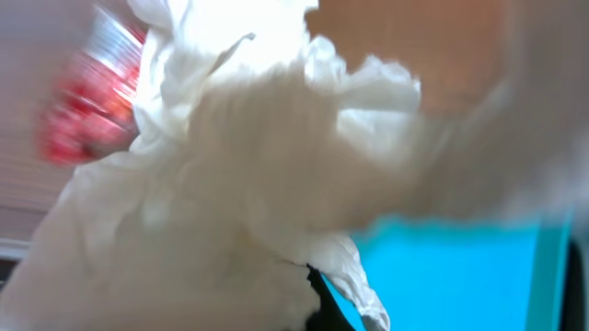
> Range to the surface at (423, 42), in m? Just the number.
0.304
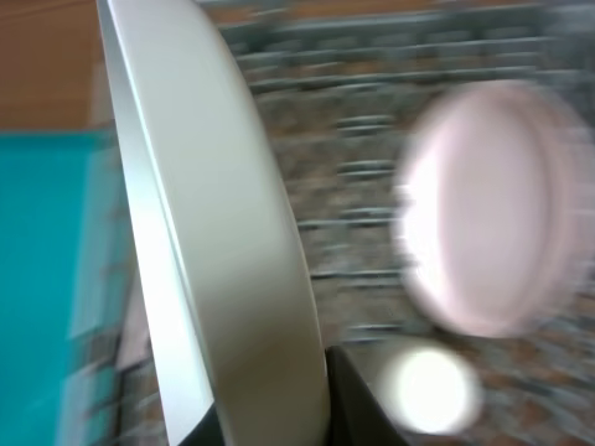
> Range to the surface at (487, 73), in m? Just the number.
0.421
